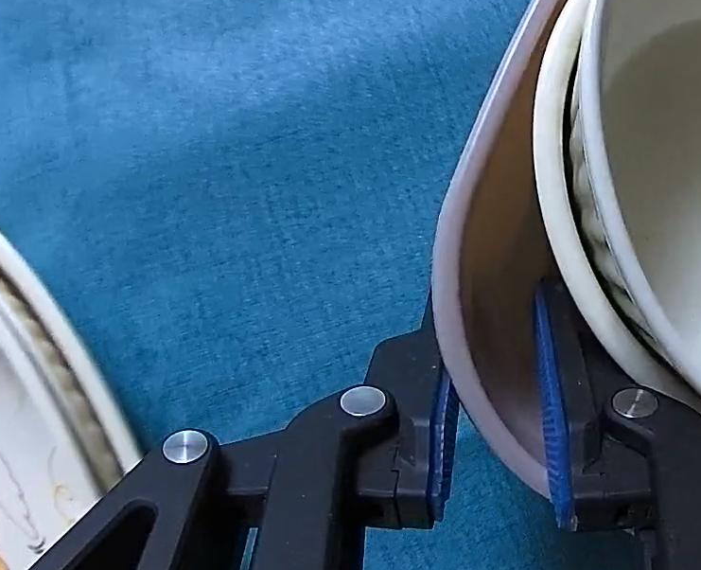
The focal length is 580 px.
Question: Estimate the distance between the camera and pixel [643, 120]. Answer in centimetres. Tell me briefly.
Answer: About 11.2cm.

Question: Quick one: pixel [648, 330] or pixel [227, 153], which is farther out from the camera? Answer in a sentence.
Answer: Pixel [227, 153] is deeper.

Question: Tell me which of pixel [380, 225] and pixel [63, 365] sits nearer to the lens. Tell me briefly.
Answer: pixel [63, 365]

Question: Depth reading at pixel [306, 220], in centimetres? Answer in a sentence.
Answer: I'd estimate 16.8cm.

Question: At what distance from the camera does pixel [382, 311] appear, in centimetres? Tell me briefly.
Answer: Approximately 16.6cm.

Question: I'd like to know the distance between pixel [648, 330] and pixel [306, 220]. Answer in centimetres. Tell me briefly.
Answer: Somewhere around 11.0cm.

